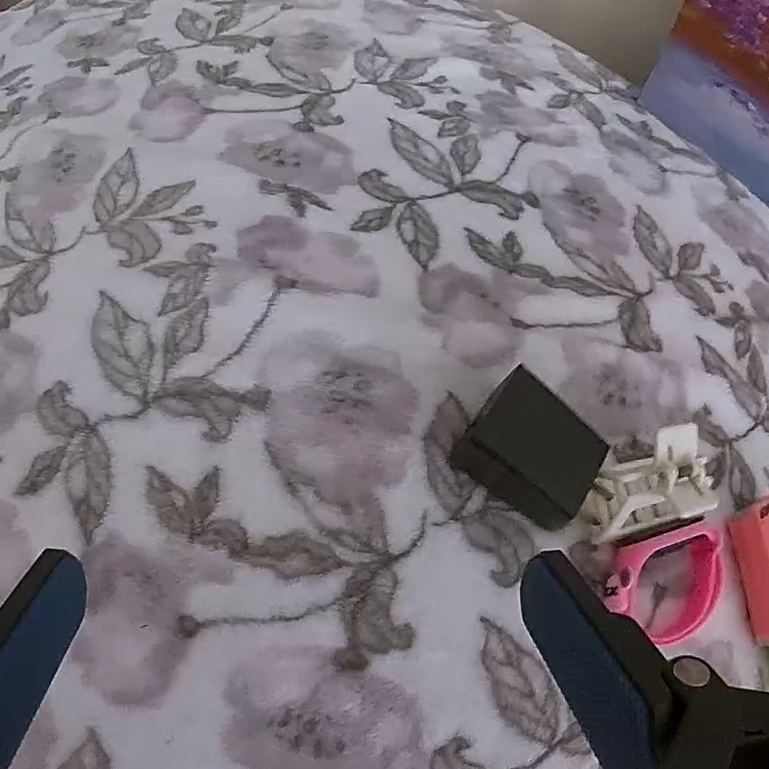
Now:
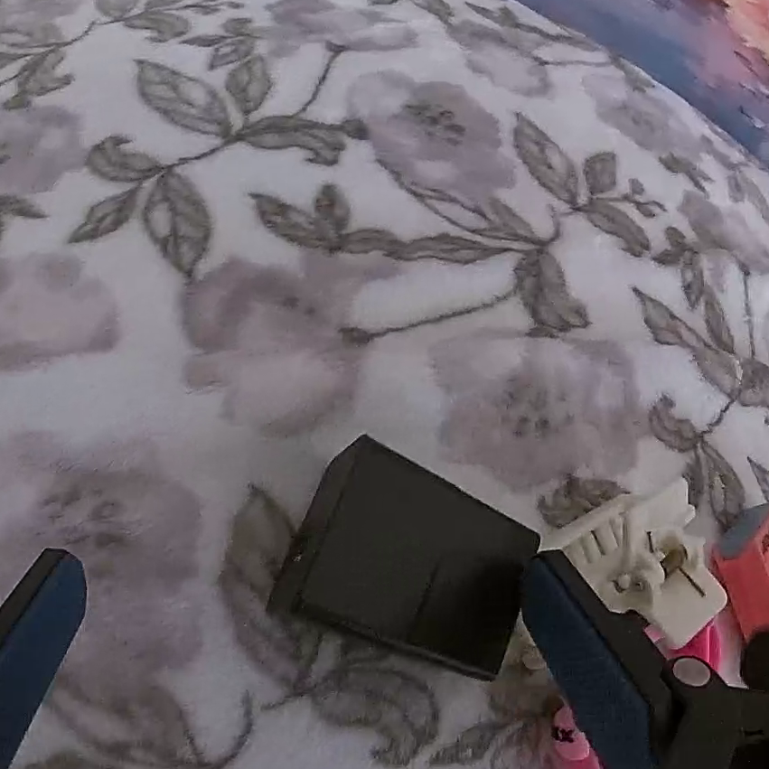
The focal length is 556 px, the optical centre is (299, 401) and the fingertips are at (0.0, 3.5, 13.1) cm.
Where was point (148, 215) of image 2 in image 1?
[400, 226]
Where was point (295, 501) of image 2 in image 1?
[472, 407]
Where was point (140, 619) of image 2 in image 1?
[371, 452]
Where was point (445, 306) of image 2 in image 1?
[573, 319]
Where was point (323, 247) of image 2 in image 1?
[505, 269]
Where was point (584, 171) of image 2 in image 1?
[677, 253]
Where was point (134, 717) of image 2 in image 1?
[351, 514]
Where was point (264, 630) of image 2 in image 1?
[443, 474]
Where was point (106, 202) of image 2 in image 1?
[372, 211]
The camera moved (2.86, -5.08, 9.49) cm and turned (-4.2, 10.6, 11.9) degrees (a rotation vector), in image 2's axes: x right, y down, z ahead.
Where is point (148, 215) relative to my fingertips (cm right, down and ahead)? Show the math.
Match in image 1: (400, 226)
Lens distortion: too large to triangulate
Estimated depth: about 16.4 cm
Right of the camera: about -4.7 cm
Down from the camera: about -5.9 cm
From the fingertips = (right, down, depth) - fingertips = (-4.7, -5.9, 16.4) - (0.0, 3.5, 13.1) = (-4.7, -9.4, 3.3) cm
Between the fingers? no
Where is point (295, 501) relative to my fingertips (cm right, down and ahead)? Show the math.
Match in image 1: (472, 407)
Lens distortion: small
Without the rotation = (472, 407) rotated by (4.2, -10.6, -11.9) degrees = (359, 343)
Parallax in y = 343 - 501 = -158 px
Pixels from centre = 343 - 401 = -58 px
Depth = (focal length * move down - pixels from centre * move ahead) / parallax = (556 * (-5.08) - (-58) * 9.49) / (-158) = (-2824.48 - (-550.42)) / (-158) = -2274.06 / (-158) = 14.4 cm
Right of the camera = (x - centre x) * depth / focal length = (295 - 299) * 14.4 / 556 = -0.1 cm
Down from the camera = (y - centre y) * depth / focal length = (501 - 401) * 14.4 / 556 = 2.6 cm
From the fingertips = (right, down, depth) - fingertips = (-0.1, 2.6, 14.4) - (0.0, 3.5, 13.1) = (-0.1, -0.9, 1.3) cm
Between the fingers? no
